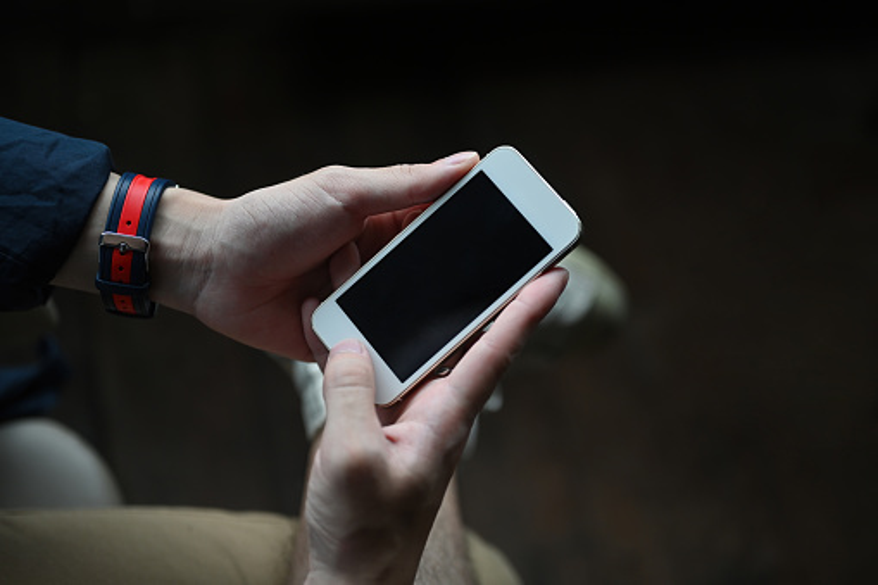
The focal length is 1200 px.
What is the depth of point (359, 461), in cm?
48.0
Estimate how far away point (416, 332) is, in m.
0.576
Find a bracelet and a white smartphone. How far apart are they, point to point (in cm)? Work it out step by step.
Bracelet: pixel (128, 245), depth ≈ 57.9 cm
White smartphone: pixel (451, 271), depth ≈ 57.9 cm
Difference in the image plane ≈ 15.6 cm
Depth difference = 57.9 - 57.9 = 0.0 cm
Straight-line distance = sqrt(difference in the image plane^2 + depth difference^2) = sqrt(15.6^2 + 0.0^2) = 15.6 cm
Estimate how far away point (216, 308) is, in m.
0.604
